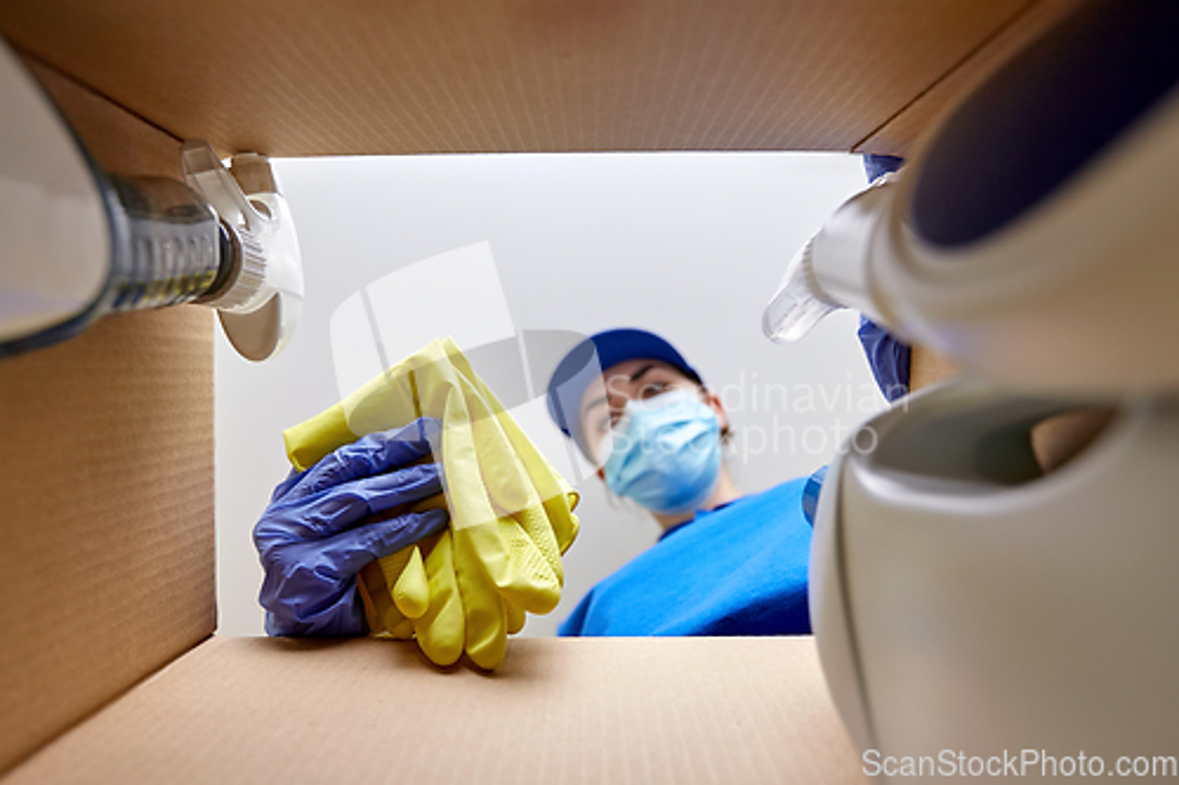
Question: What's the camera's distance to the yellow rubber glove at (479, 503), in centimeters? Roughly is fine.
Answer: 50 cm

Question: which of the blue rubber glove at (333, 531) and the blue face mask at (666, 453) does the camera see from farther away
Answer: The blue face mask

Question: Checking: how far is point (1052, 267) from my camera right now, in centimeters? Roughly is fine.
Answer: 21 cm

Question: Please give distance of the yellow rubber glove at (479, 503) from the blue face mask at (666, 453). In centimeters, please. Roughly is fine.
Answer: 45 cm

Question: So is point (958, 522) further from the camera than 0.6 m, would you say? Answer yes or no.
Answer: No

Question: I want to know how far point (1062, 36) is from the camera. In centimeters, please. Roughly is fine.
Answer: 30 cm

